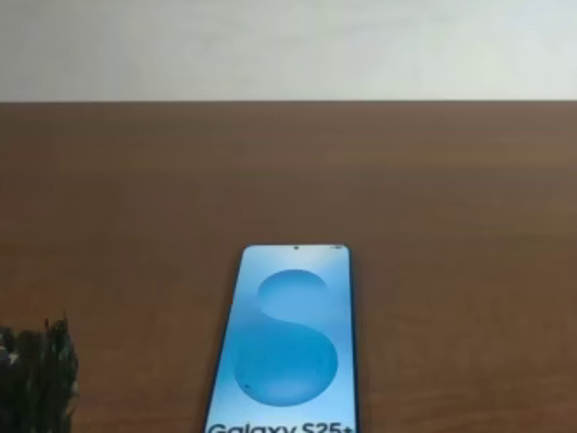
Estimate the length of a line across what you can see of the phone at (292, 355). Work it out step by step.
True size ~ 7.3 cm
Opposite edges: (219, 355), (355, 355)
Size in the image = 355 - 219 = 136 px
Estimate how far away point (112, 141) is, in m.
0.53
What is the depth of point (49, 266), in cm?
37.8
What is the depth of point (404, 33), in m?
0.60
